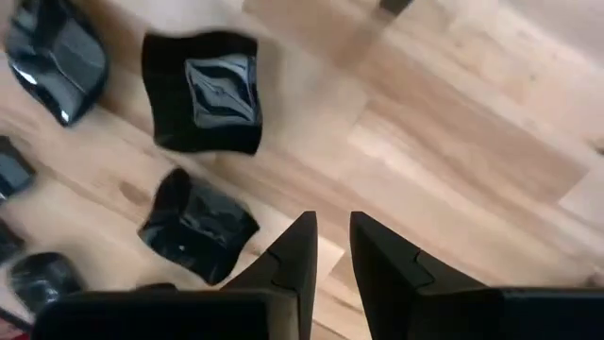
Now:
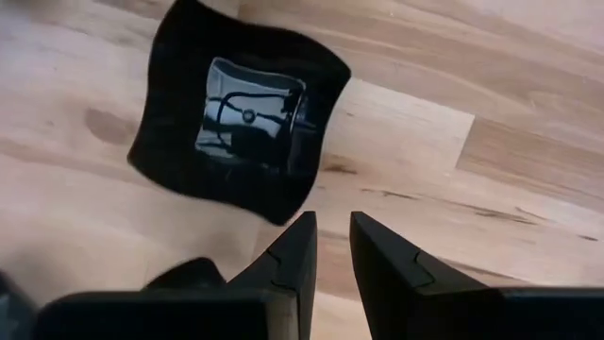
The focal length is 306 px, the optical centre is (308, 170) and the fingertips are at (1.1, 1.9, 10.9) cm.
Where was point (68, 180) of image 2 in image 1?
[107, 215]
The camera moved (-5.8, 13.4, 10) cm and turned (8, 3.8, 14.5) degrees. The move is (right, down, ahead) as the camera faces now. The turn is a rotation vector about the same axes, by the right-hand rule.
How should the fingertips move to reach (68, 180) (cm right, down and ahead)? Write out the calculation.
In image 1: (107, 215)
Lens distortion: small
Without the rotation = (107, 215) rotated by (-8, -3.8, -14.5) degrees = (92, 320)
Parallax in y = 320 − 180 = 140 px
Pixels from centre = 320 − 170 = 150 px
Depth = (focal length × move down − pixels from centre × move ahead) ÷ parallax = (306 × 13.4 − 150 × 10) ÷ 140 = (4100.4 − 1500) ÷ 140 = 2600.4 ÷ 140 = 18.6 cm
Right of the camera ≈ -14.8 cm
Down from the camera ≈ 0.6 cm
From the fingertips = (right, down, depth) − fingertips = (-14.8, 0.6, 18.6) − (1.1, 1.9, 10.9) = (-15.9, -1.3, 7.7) cm
Would closing now pinch that exact spot? no
